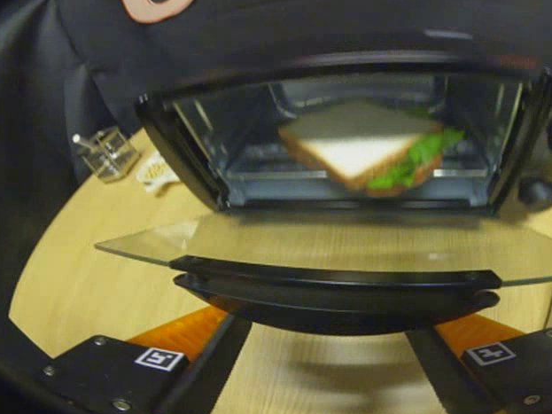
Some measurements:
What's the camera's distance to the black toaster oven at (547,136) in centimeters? 12.2 cm
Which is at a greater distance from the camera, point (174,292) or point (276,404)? point (174,292)
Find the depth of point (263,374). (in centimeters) 22.4 cm
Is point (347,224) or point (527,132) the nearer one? point (527,132)
